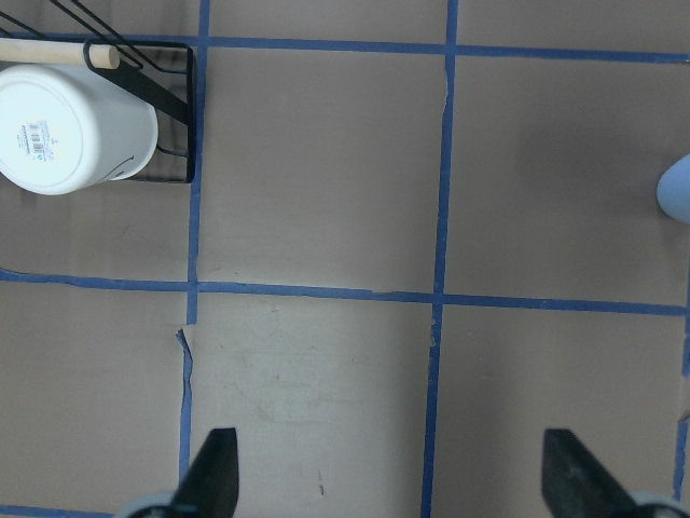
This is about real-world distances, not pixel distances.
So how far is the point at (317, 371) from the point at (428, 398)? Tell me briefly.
Roughly 11.1 cm in a straight line.
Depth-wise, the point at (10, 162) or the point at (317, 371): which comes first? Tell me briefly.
Should be the point at (10, 162).
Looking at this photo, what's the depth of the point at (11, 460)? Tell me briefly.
It's roughly 50.3 cm from the lens.
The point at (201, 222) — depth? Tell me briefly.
Approximately 49.1 cm.
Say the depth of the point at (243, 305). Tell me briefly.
I'd say 49.1 cm.
